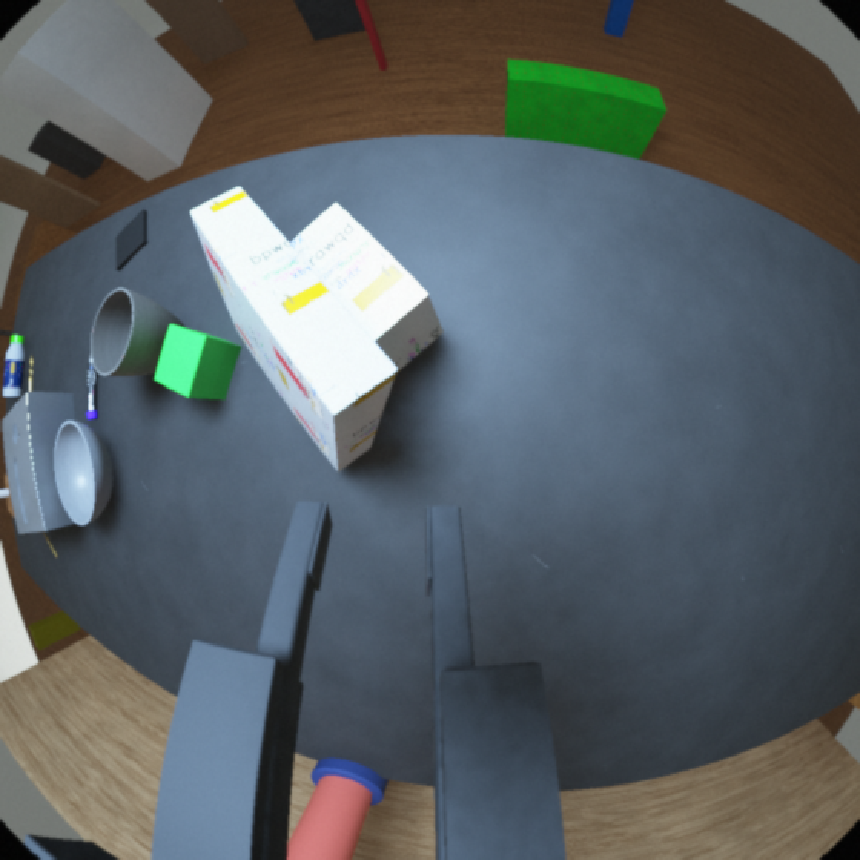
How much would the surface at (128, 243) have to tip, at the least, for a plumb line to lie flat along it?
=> 89°
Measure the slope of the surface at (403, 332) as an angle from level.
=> 90°
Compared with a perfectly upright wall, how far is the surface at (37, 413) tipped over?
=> 0°
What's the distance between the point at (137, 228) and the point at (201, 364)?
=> 27.5 centimetres
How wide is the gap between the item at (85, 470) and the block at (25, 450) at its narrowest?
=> 0.7 centimetres
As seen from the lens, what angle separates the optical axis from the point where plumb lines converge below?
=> 8°
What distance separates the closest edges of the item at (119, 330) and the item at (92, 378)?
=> 12.1 centimetres
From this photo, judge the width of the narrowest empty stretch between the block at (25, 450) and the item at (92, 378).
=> 6.5 centimetres
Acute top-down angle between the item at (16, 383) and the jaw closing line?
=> 88°
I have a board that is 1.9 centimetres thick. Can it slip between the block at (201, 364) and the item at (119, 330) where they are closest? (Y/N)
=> N
